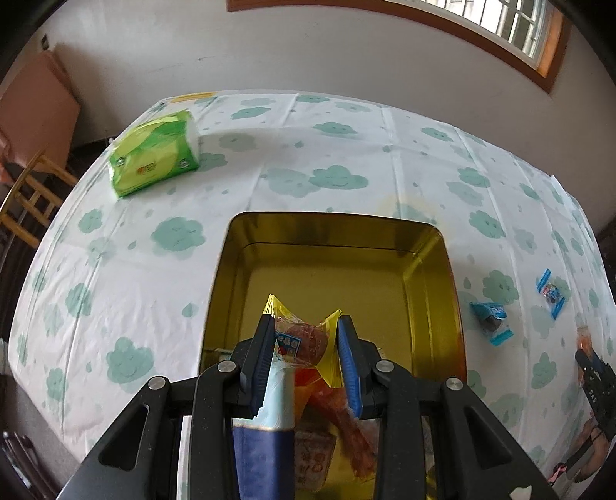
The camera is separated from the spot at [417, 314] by nineteen centimetres.
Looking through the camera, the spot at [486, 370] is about seventeen centimetres away.
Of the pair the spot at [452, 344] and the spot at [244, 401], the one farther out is the spot at [452, 344].
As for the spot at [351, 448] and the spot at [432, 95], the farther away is the spot at [432, 95].
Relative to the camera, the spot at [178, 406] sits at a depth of six centimetres.
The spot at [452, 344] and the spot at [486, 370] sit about nine centimetres from each other.
